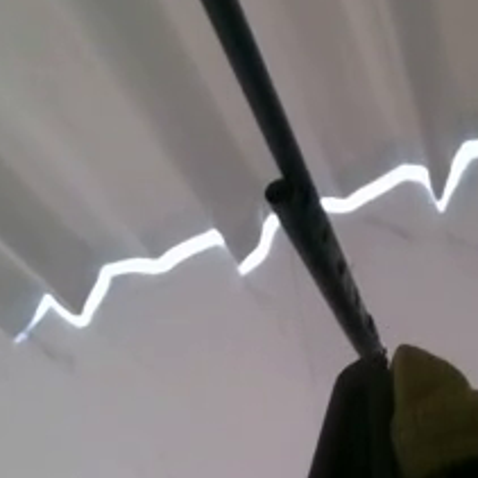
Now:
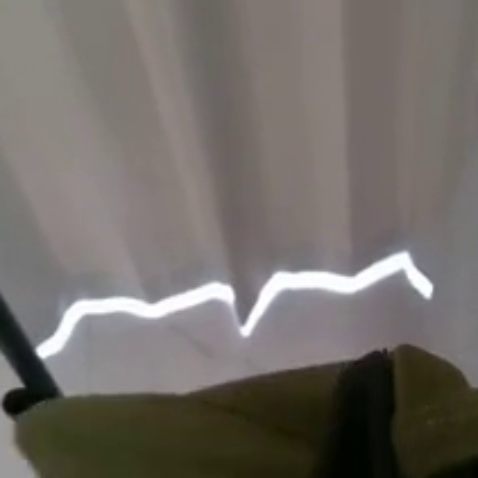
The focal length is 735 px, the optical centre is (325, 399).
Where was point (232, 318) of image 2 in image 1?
[427, 196]
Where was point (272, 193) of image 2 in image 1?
[456, 50]
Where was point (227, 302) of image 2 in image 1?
[420, 181]
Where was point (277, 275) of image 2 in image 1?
[466, 144]
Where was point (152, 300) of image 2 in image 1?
[345, 194]
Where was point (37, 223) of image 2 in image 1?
[229, 131]
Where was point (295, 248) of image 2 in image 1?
out of view
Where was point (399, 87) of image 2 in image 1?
out of view
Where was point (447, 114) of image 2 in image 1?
out of view
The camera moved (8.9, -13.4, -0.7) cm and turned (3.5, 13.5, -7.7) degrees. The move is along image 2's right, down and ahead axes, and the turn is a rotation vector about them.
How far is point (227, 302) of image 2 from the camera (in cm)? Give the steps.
Same point in image 1: (420, 181)
Lens distortion: small
With the camera's turn undone = (420, 181) rotated by (-3.5, -13.5, 7.7) degrees = (271, 233)
Parallax in y = 233 - 302 = -69 px
Pixels from centre = 233 - 399 = -166 px
Depth = (focal length · move down - pixels from centre · move ahead) / parallax = (735 · (-13.4) - (-166) · (-0.7)) / (-69) = (-9849 - 116.2) / (-69) = -9965.2 / (-69) = 144.4 cm
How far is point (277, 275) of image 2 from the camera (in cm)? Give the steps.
Same point in image 1: (466, 144)
Lens distortion: small
With the camera's turn undone = (466, 144) rotated by (-3.5, -13.5, 7.7) degrees = (319, 207)
Parallax in y = 207 - 275 = -68 px
Pixels from centre = 207 - 399 = -192 px
Depth = (focal length · move down - pixels from centre · move ahead) / parallax = (735 · (-13.4) - (-192) · (-0.7)) / (-68) = (-9849 - 134.4) / (-68) = -9983.4 / (-68) = 146.8 cm
